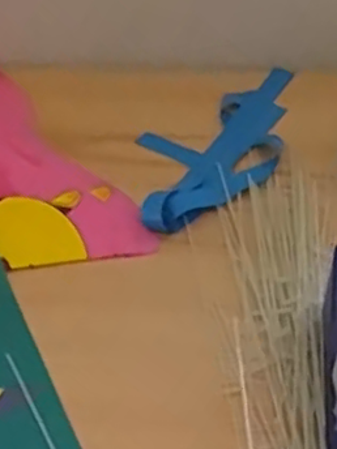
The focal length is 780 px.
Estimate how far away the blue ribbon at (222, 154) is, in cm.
83.7
